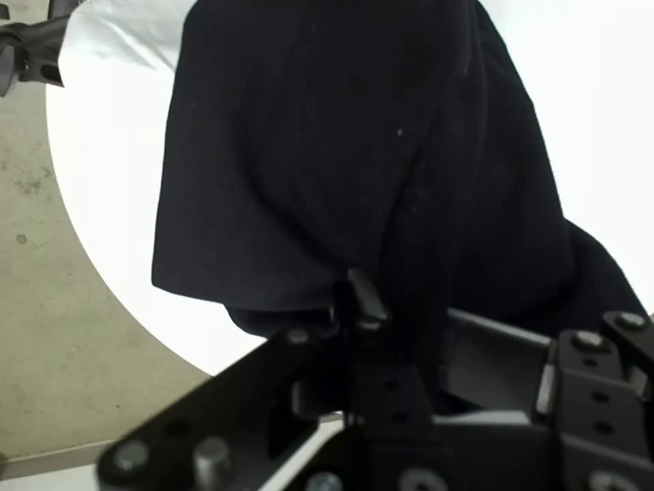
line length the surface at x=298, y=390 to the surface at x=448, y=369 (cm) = 3.5
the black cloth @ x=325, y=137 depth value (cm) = 18.1
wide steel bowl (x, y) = not visible
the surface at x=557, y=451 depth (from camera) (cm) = 8.3
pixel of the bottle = can't see any bottle
